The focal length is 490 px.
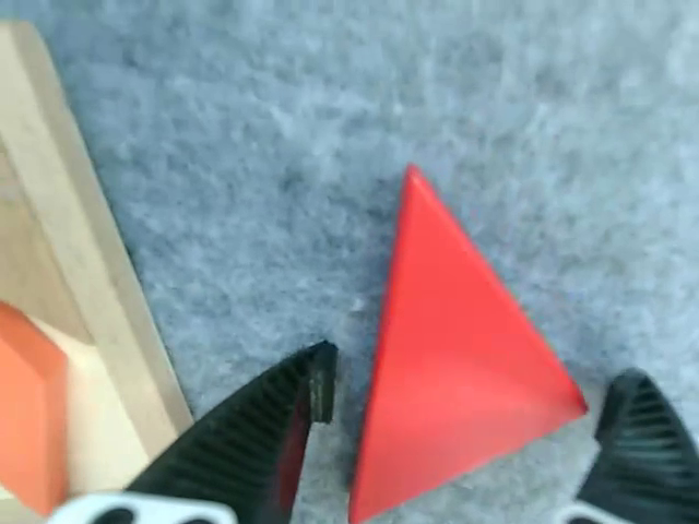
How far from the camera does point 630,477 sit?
0.081 meters

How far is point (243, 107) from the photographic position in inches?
3.48

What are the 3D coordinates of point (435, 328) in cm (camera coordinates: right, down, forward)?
(1.5, 1.3, 10.0)

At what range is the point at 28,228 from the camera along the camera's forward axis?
0.090 metres

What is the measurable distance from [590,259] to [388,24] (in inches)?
2.37

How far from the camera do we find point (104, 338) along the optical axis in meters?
0.101

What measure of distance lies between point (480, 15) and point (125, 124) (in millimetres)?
65

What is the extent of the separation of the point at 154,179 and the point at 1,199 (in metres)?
0.026

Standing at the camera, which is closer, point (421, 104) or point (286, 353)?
point (421, 104)

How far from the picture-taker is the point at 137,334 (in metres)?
0.102

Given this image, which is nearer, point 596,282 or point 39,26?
point 39,26

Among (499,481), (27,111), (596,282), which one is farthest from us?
(499,481)

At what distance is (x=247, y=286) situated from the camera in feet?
0.345

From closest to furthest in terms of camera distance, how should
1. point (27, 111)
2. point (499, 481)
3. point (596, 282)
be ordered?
point (27, 111)
point (596, 282)
point (499, 481)

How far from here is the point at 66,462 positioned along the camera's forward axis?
0.124 meters

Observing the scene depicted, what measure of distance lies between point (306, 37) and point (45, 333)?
8.4 centimetres

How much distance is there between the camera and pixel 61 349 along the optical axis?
11.0 cm

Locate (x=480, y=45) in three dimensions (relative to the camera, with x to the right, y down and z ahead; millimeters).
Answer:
(20, -37, 83)

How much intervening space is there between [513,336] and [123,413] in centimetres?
9.2

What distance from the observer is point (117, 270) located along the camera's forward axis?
97mm

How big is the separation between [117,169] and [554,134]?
8.2 cm

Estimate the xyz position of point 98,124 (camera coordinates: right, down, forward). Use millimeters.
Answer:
(-48, -25, 90)

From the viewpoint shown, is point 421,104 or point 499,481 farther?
point 499,481
